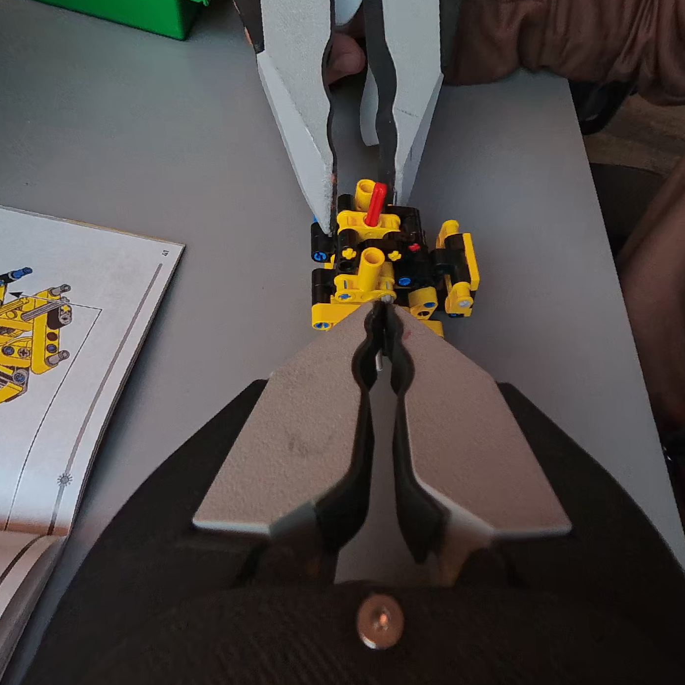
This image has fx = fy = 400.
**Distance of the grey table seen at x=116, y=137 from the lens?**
0.211 meters.

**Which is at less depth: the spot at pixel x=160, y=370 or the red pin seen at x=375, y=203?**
The red pin seen at x=375, y=203.

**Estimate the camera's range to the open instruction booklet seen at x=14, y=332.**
0.159 meters.

